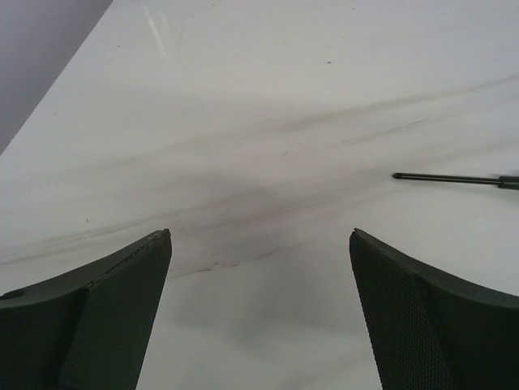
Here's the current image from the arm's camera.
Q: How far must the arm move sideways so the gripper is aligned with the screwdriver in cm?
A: 17.1 centimeters right.
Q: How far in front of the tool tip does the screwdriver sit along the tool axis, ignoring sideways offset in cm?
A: 6.0 centimeters.
